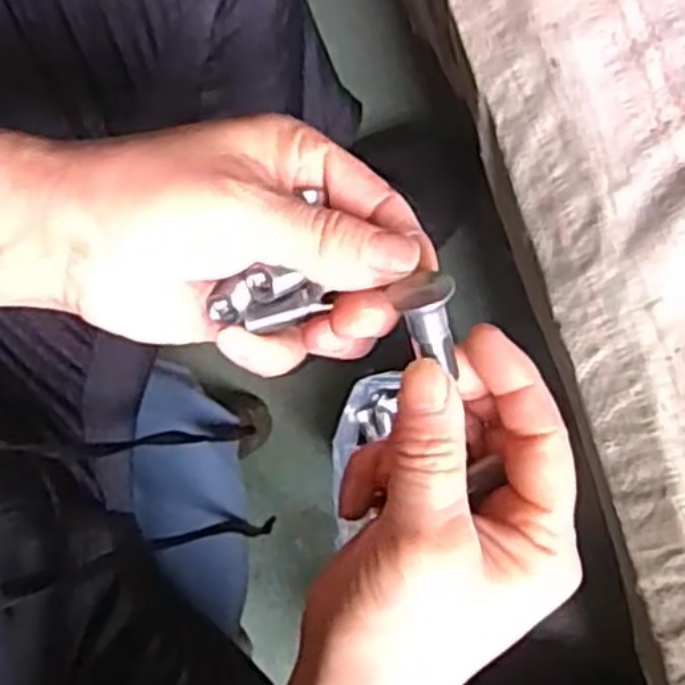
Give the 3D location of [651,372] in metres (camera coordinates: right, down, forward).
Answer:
(0.139, 0.013, 0.363)

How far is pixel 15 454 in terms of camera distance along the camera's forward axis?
37.6 centimetres

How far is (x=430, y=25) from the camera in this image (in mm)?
646

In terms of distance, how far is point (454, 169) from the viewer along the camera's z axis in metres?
0.648

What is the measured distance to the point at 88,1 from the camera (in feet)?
1.242

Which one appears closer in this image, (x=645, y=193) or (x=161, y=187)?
(x=161, y=187)

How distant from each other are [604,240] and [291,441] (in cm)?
40.1

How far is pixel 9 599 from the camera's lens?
0.344 meters

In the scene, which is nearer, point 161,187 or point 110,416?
point 161,187

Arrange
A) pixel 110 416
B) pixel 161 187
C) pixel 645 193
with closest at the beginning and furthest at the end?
pixel 161 187 → pixel 645 193 → pixel 110 416

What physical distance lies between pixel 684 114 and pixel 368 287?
0.221 meters

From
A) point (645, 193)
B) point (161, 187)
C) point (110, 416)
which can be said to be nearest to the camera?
point (161, 187)

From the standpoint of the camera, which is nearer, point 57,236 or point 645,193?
point 57,236

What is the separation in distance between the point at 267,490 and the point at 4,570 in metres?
0.347

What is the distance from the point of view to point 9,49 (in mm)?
391

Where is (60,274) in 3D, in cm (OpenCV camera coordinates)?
(-8.2, -2.0, 26.7)

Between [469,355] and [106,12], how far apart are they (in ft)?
0.772

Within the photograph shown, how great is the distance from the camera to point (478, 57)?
41.2 centimetres

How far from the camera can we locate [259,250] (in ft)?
0.821

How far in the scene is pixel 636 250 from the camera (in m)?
0.367

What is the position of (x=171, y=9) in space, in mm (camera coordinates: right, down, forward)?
(-72, -146, 387)

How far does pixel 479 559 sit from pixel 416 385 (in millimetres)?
52

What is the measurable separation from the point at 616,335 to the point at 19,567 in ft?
0.875
